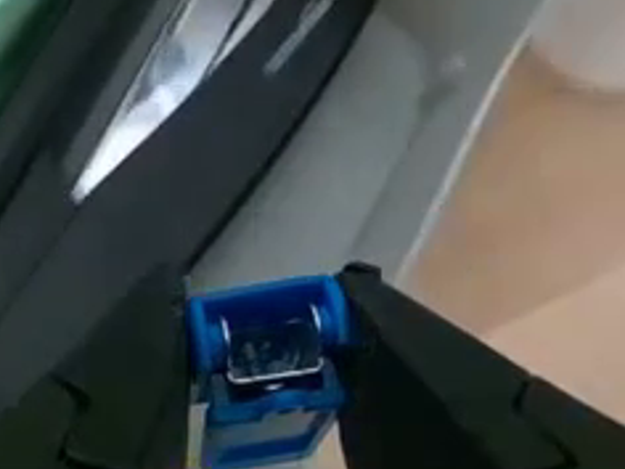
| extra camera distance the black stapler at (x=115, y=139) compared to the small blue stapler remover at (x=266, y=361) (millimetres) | 79 |
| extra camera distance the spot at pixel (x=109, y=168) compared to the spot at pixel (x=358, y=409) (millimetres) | 77 |
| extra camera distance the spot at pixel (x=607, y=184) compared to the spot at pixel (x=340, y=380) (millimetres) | 138 |
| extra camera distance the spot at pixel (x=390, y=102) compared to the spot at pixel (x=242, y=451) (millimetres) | 121 |
